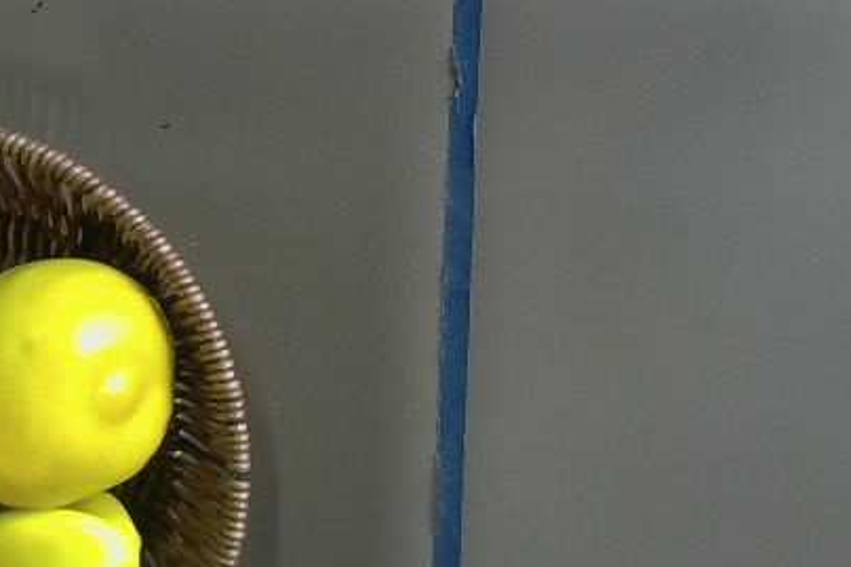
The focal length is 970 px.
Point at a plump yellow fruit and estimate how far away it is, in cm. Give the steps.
Pixel: (53, 382)
Edge pixels: (27, 263), (85, 496)
Apparent size = √((85 - 27)² + (496 - 263)²) = 240 px
True size ≈ 7.5 cm
Distance = focal length · true size / apparent size = 970 · 7.5 / 240 = 30.3 cm
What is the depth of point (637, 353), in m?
0.352
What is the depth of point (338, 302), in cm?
35.8
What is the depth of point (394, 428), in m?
0.359
